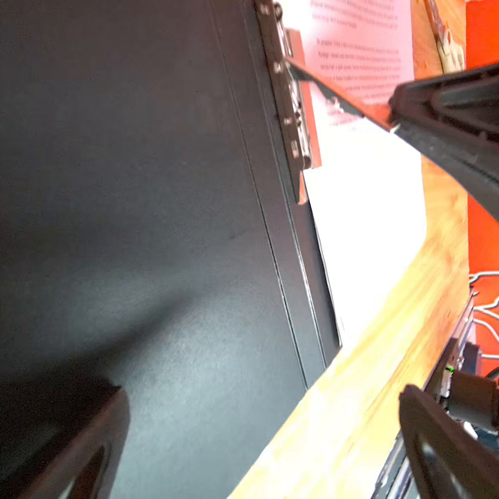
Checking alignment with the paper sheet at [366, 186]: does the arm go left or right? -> right
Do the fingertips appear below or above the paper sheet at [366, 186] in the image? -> below
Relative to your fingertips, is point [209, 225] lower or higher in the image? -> higher
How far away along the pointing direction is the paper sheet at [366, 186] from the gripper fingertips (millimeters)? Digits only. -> 165
